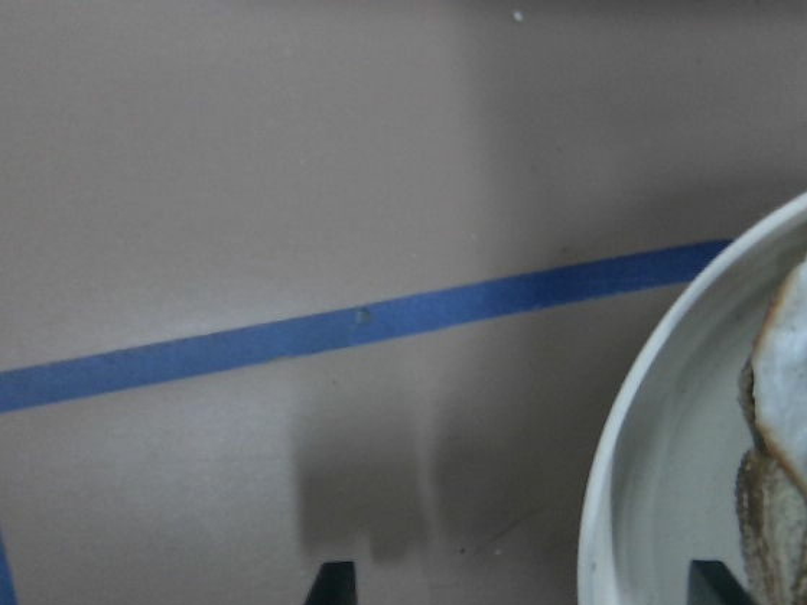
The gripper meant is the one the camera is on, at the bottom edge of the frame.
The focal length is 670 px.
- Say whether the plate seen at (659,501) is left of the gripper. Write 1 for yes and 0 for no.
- 0
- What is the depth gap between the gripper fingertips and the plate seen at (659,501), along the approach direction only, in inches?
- 1.0 in.
